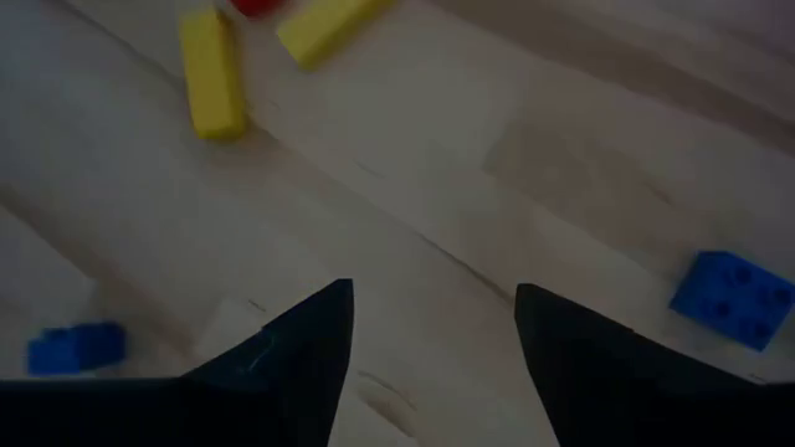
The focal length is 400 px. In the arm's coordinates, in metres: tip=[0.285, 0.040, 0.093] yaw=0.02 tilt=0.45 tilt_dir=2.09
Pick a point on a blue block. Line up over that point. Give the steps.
Blue block: at (734, 296)
Spot straight below the gripper: (468, 267)
Gap right in the image ≈ 0.113 m
Gap up in the image ≈ -0.009 m
Image right, in the arm's axes = (cos(yaw), sin(yaw)) = (cos(0.02), sin(0.02)) = (1.000, 0.020)
Image up, in the arm's axes = (-sin(yaw), cos(yaw)) = (-0.020, 1.000)
Move = gap right × image right + gap up × image up = 0.113 × (1.000, 0.020) + (-0.009) × (-0.020, 1.000) = (0.113, -0.007) m
New position = tip + move = (0.285, 0.040) + (0.113, -0.007) = (0.398, 0.033) m
Distance to move = √(0.113² + (-0.007)²) = 0.113 m
Lined up already (within 0.02 m)? 0.113 ≥ 0.02, so no
